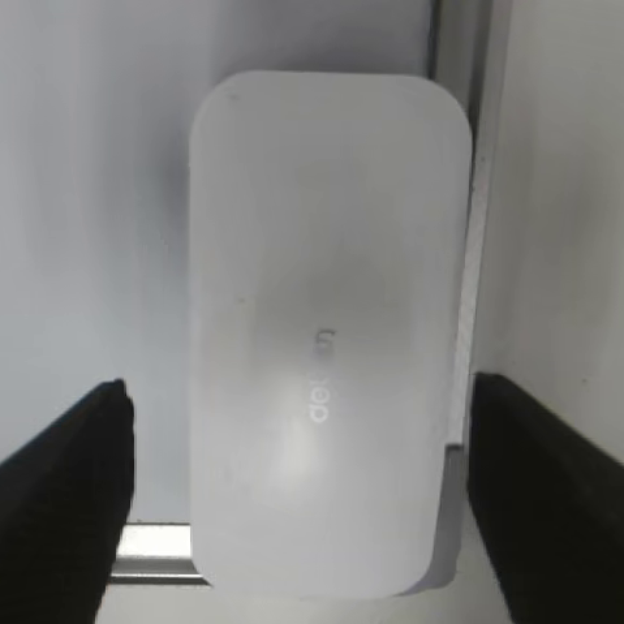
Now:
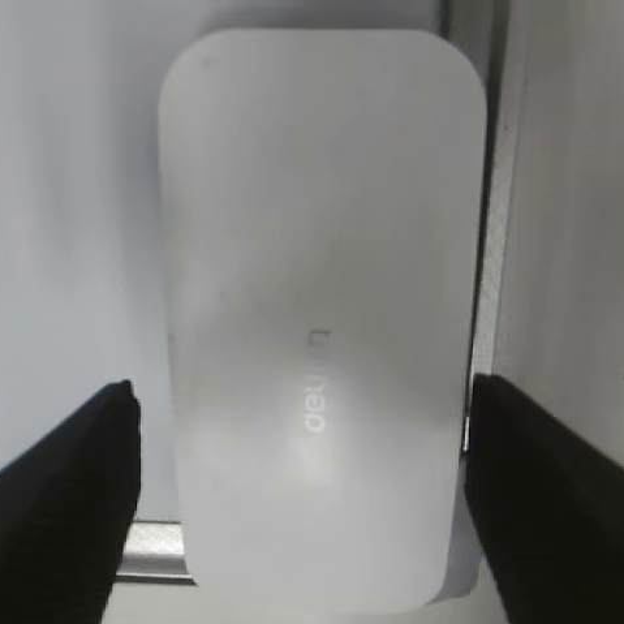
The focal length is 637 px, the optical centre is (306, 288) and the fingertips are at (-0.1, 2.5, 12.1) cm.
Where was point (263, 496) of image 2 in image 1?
[269, 489]
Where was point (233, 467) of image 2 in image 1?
[242, 461]
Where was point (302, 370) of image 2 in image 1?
[308, 367]
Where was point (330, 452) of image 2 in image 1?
[329, 445]
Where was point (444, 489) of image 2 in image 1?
[430, 480]
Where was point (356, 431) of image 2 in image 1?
[355, 423]
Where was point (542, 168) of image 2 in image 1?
[512, 193]
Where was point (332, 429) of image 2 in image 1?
[333, 422]
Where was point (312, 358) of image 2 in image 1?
[317, 355]
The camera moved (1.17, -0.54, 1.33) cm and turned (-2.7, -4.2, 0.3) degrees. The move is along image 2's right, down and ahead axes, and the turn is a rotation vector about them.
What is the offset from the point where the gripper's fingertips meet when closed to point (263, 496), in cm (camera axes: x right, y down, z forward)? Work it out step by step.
In image 1: (269, 489)
Lens distortion: small
With the camera's turn undone = (269, 489) rotated by (2.7, 4.2, -0.3) degrees = (317, 456)
Parallax in x = 317 - 263 = 54 px
Pixels from centre = 317 - 306 = 11 px
Depth = (focal length × move right - pixels from centre × move ahead) / parallax = (637 × 1.17 - 11 × 1.33) / 54 = (745.29 - 14.63) / 54 = 730.66 / 54 = 13.5 cm
Right of the camera = (x - centre x) × depth / focal length = (263 - 306) × 13.5 / 637 = -0.9 cm
Down from the camera = (y - centre y) × depth / focal length = (496 - 288) × 13.5 / 637 = 4.4 cm
From the fingertips = (right, down, depth) - fingertips = (-0.9, 4.4, 13.5) - (-0.1, 2.5, 12.1) = (-0.8, 1.9, 1.4) cm
Would the fingertips close on that exact spot? no
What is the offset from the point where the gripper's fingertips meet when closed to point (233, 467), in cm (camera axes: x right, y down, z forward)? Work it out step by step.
In image 1: (242, 461)
Lens distortion: small
With the camera's turn undone = (242, 461) rotated by (2.7, 4.2, -0.3) degrees = (290, 429)
Parallax in x = 290 - 233 = 57 px
Pixels from centre = 290 - 306 = -16 px
Depth = (focal length × move right - pixels from centre × move ahead) / parallax = (637 × 1.17 - (-16) × 1.33) / 57 = (745.29 - (-21.28)) / 57 = 766.57 / 57 = 13.4 cm
Right of the camera = (x - centre x) × depth / focal length = (233 - 306) × 13.4 / 637 = -1.5 cm
Down from the camera = (y - centre y) × depth / focal length = (467 - 288) × 13.4 / 637 = 3.8 cm
From the fingertips = (right, down, depth) - fingertips = (-1.5, 3.8, 13.4) - (-0.1, 2.5, 12.1) = (-1.4, 1.3, 1.3) cm
Would the fingertips close on that exact spot? maybe
